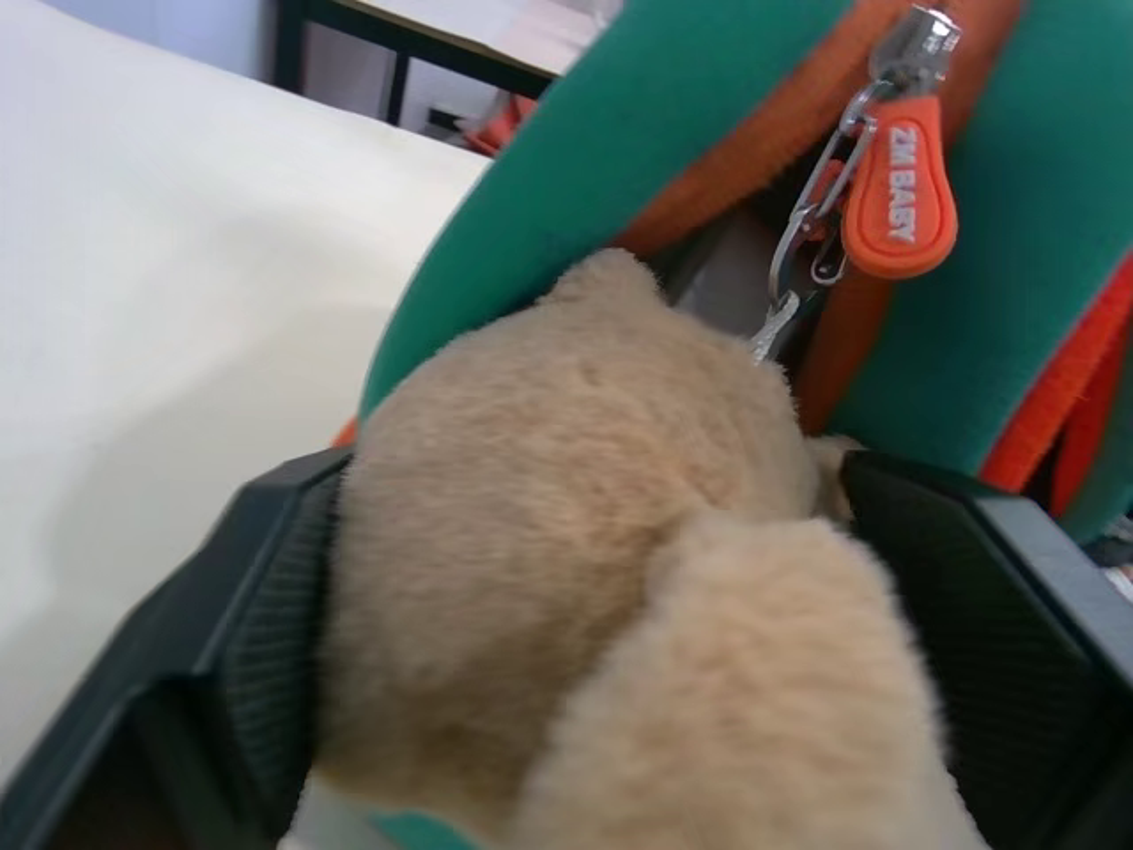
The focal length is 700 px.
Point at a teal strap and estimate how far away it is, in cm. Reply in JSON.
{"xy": [678, 69], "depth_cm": 8.1}
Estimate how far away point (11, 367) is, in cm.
23.7
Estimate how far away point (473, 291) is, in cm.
9.5
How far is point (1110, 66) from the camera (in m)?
0.08
